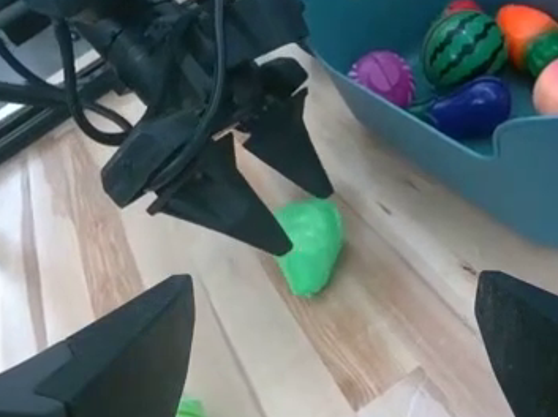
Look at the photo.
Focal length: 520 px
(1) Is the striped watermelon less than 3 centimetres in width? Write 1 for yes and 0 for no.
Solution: 0
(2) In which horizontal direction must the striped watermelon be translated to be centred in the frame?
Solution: left
